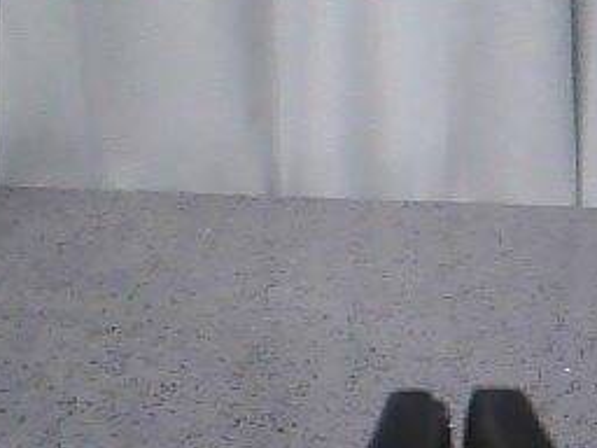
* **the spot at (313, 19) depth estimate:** 71 centimeters
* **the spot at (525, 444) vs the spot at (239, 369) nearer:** the spot at (525, 444)
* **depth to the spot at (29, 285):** 64 centimeters
